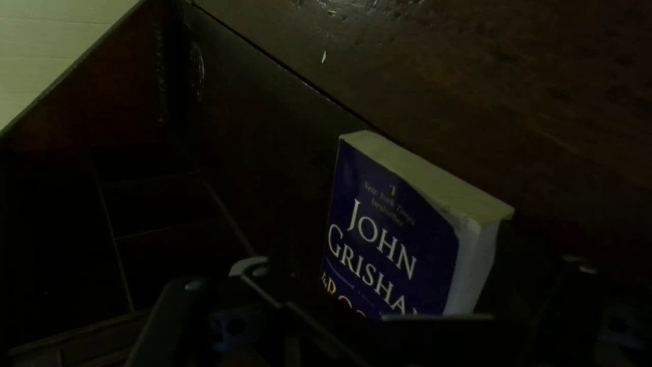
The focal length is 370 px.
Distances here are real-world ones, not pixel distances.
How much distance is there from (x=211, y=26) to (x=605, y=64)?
426 millimetres

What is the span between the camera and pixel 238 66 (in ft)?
1.33

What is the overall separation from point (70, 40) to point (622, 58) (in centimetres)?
65.5

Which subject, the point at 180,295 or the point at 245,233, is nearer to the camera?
the point at 180,295

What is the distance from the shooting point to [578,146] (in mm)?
145

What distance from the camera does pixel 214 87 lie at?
480 millimetres

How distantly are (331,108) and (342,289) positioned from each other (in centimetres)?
12.9

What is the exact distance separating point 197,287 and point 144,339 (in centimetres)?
2.1

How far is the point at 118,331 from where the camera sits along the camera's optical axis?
0.35 metres

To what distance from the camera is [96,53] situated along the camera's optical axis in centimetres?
55.1

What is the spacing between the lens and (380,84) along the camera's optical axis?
230mm

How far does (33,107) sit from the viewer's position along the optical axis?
0.54 m

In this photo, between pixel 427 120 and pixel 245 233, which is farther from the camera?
pixel 245 233

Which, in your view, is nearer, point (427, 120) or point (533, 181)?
point (533, 181)

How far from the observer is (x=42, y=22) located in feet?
1.78

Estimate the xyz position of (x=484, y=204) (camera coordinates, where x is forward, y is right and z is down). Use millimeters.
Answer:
(168, 70, 8)

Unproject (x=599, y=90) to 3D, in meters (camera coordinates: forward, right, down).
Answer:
(0.137, 0.100, -0.035)
